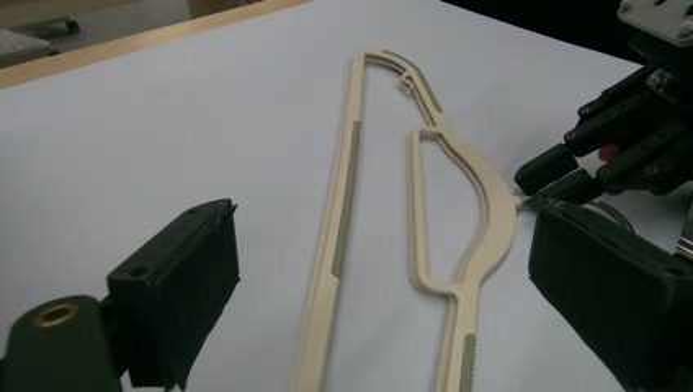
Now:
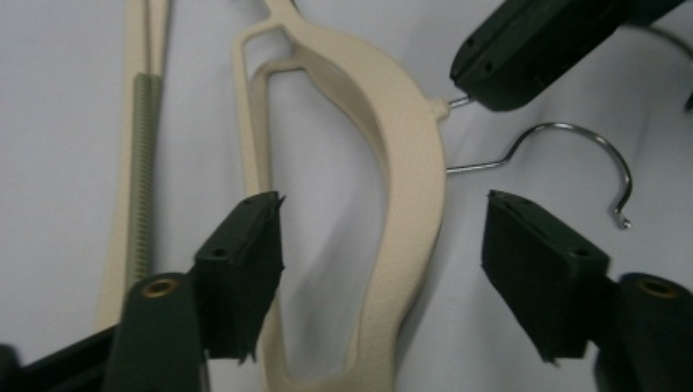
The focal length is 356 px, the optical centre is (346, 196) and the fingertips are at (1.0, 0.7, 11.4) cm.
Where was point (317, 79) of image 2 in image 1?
[457, 159]
